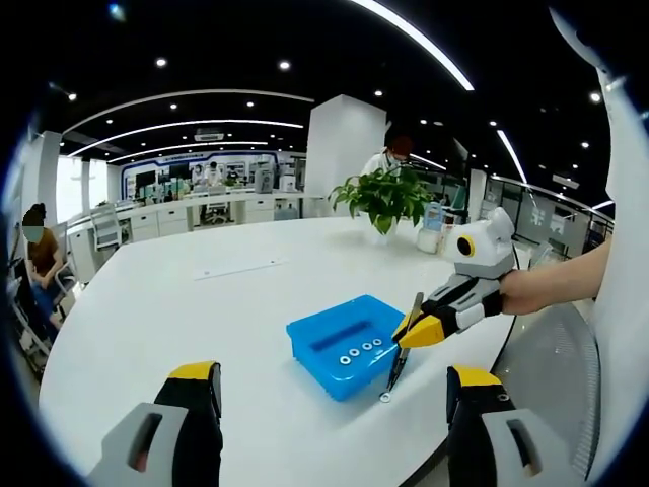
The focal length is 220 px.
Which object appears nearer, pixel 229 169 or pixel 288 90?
pixel 288 90

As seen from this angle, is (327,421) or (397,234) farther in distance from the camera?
(397,234)

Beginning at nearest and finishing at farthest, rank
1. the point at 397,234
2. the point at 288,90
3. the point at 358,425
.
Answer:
the point at 358,425
the point at 397,234
the point at 288,90

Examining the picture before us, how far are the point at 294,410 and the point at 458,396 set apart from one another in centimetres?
20.8

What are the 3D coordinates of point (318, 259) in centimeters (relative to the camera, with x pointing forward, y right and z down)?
(67.0, -5.6, -1.2)

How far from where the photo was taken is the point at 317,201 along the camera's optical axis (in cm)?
340.0

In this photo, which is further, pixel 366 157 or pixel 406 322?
pixel 366 157

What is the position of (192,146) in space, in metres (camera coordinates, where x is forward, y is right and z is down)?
(4.279, -4.038, -3.248)

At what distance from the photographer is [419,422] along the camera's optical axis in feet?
0.627

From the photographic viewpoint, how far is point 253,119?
3.764m

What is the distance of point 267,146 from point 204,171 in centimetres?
200.2

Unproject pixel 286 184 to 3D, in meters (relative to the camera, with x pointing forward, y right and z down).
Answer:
(3.354, -0.849, -1.327)

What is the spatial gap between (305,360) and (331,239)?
662mm

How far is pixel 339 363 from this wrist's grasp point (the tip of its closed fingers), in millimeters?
189

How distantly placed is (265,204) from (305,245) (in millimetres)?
2085

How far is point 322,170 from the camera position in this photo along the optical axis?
318.4cm

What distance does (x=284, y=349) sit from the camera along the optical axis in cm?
30.3

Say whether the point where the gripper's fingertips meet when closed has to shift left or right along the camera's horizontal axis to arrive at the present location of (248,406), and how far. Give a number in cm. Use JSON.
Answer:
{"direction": "left", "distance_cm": 11.0}

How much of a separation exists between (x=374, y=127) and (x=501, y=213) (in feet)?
11.706

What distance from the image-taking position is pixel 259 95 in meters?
2.873

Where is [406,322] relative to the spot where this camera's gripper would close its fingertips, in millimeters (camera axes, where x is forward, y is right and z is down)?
(112, 75, 9)

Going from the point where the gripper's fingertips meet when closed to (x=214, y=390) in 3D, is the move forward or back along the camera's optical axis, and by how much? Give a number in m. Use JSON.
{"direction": "back", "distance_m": 0.043}

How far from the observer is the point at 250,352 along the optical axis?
0.287 metres

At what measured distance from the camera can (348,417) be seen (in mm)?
204

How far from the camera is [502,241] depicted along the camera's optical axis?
7.57 inches

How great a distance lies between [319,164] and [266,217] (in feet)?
4.404

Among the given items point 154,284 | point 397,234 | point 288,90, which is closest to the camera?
point 154,284
